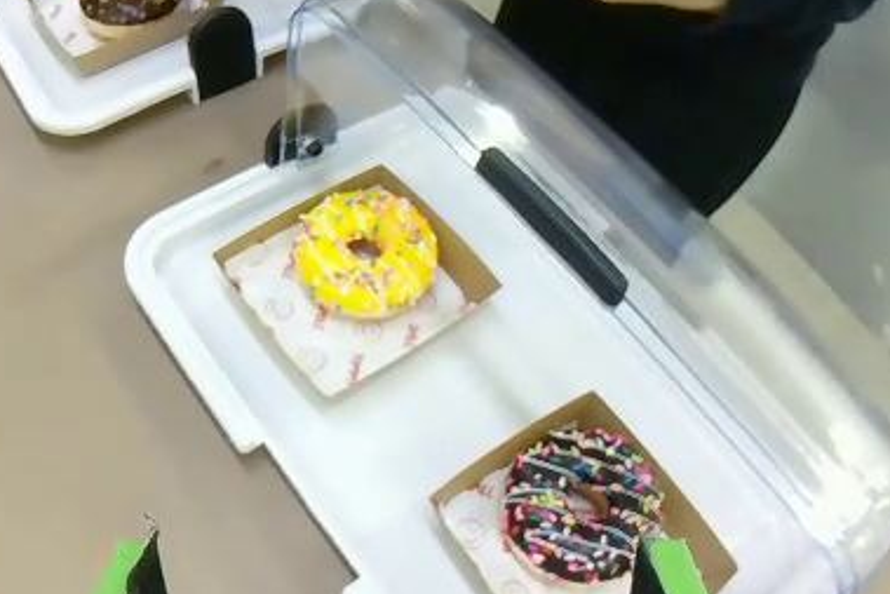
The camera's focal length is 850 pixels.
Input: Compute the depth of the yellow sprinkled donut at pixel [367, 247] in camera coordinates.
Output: about 569 millimeters
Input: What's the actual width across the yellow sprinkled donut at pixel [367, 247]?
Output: about 94 millimeters
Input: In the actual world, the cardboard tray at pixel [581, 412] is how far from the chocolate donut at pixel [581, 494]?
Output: about 55 millimeters
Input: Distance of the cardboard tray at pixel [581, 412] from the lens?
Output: about 516 millimeters
